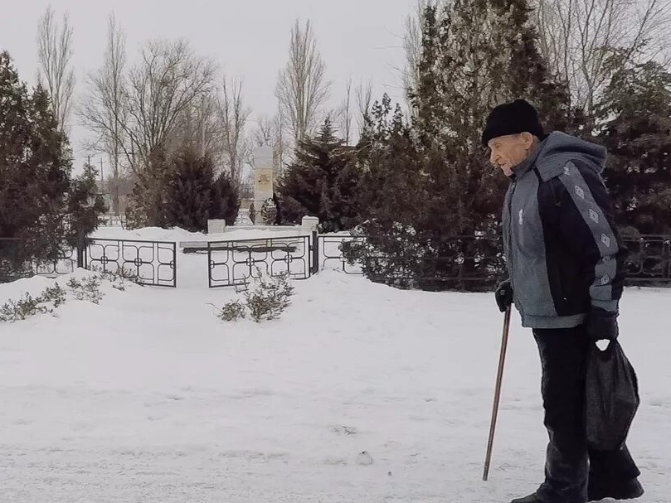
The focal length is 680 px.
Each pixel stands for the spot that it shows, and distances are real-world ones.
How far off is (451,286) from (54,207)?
6.87m

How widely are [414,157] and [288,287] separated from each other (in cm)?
391

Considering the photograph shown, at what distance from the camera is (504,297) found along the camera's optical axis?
3669 millimetres

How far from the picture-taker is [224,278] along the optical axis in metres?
12.4

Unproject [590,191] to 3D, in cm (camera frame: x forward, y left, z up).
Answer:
(312, -113, 27)

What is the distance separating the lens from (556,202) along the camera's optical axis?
3.08 meters

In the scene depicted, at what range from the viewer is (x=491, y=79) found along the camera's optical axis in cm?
1087

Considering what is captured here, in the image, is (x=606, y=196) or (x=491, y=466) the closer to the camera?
(x=606, y=196)

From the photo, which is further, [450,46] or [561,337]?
[450,46]

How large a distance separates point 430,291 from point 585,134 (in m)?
3.70

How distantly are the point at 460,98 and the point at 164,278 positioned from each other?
617cm

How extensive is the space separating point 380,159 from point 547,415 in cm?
853

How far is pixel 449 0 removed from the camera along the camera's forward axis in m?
13.1

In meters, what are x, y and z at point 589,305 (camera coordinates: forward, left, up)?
(3.07, -1.10, -0.23)

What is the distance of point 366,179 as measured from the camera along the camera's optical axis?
11.8m

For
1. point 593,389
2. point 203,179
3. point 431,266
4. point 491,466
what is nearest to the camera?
point 593,389

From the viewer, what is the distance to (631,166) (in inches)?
461

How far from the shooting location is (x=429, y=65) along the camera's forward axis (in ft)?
37.0

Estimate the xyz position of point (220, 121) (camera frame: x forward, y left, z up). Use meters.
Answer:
(49.80, 8.54, 9.64)

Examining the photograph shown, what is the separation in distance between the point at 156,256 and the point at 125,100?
30.8 metres

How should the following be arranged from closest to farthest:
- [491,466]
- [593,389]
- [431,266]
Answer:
[593,389] → [491,466] → [431,266]

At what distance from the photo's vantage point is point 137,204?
28.6m

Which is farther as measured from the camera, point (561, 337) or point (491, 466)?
point (491, 466)
